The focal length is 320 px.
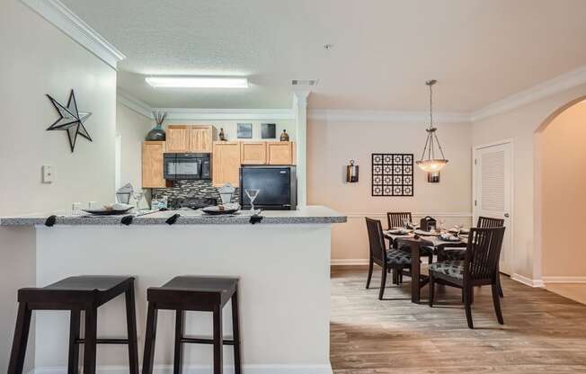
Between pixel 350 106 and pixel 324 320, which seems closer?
pixel 324 320

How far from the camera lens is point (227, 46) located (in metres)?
2.92

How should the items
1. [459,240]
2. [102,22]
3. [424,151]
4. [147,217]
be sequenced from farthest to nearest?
1. [424,151]
2. [459,240]
3. [102,22]
4. [147,217]

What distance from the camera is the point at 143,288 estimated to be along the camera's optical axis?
206 centimetres

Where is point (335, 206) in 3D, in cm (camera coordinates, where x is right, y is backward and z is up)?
(72, -532, -33)

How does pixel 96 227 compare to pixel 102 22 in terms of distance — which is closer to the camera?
pixel 96 227

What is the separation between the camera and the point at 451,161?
545cm

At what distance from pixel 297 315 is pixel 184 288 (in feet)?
2.54

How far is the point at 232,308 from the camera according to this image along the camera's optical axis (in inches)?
78.1

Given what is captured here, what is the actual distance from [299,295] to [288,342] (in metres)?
0.33

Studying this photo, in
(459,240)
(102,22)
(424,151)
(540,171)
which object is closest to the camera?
(102,22)

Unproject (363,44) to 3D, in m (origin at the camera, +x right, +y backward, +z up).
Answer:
(0.64, -2.86, 1.29)

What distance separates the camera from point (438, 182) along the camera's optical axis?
5.42m

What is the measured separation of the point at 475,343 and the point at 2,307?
338 cm

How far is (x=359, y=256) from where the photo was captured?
5.29 m

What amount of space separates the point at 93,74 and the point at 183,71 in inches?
39.8

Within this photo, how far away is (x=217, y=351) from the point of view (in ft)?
5.32

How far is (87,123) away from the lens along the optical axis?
2619mm

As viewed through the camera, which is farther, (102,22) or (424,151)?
(424,151)

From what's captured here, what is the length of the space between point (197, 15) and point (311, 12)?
2.85 feet

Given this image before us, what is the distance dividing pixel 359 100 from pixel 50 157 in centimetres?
379

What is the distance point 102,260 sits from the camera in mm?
2049

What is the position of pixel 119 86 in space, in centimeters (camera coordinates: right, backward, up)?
(-227, -413, 131)
